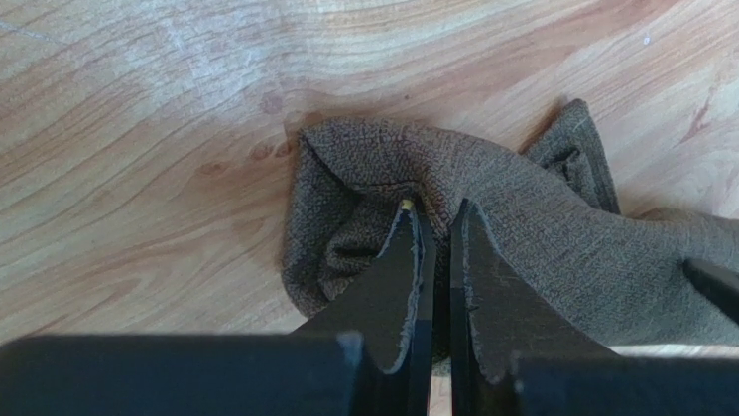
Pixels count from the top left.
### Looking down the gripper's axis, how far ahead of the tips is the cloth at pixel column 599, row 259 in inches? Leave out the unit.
0.2

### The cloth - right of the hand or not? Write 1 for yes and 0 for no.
1

